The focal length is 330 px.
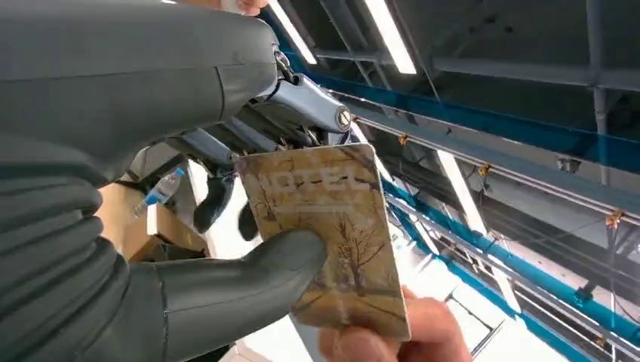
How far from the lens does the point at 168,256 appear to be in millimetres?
741
